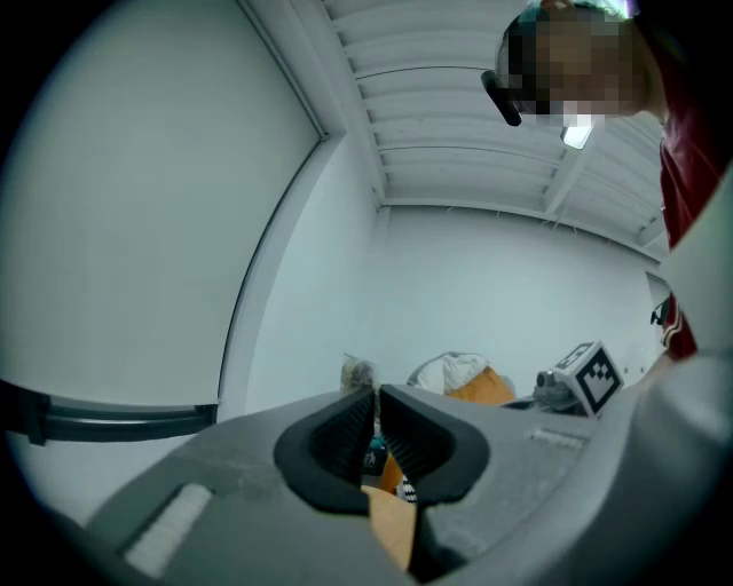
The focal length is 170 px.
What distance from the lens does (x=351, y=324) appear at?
1598mm

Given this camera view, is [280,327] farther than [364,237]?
No

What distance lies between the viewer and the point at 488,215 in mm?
1677

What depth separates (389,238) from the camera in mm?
1902

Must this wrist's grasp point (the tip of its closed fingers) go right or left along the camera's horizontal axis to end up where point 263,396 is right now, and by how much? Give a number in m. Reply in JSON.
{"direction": "left", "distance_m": 0.532}

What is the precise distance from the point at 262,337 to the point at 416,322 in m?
1.270

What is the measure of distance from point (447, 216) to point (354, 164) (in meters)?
1.171

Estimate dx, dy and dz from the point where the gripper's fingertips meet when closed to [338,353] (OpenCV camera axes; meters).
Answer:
(-0.277, 0.449, 1.309)

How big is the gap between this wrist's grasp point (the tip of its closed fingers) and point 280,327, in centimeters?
84.0

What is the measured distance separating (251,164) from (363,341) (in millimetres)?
1613

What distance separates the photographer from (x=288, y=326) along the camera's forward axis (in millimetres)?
860

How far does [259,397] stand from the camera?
0.679 meters

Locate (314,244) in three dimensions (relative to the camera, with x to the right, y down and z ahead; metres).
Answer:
(-0.336, -0.304, 0.995)

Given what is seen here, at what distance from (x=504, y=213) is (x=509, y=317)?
124.6cm

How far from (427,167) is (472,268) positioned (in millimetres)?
1164

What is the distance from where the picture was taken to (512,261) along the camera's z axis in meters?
1.488

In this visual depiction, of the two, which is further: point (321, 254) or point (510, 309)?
point (510, 309)

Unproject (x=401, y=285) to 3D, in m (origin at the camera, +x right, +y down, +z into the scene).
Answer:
(0.316, -0.090, 1.712)

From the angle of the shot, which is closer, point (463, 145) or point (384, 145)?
point (463, 145)

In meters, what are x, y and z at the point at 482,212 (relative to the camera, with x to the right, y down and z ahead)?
(1.325, -0.970, 1.707)

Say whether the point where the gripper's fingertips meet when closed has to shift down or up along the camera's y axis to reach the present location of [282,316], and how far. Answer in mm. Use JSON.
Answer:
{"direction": "down", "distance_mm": 58}

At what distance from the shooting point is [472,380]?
985mm

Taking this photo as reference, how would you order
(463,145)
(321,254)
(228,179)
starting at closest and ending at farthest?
(228,179)
(321,254)
(463,145)

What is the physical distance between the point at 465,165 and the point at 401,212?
889mm

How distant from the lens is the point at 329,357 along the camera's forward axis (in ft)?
4.229

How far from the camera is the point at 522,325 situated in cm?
130.9

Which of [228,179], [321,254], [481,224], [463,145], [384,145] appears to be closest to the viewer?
[228,179]
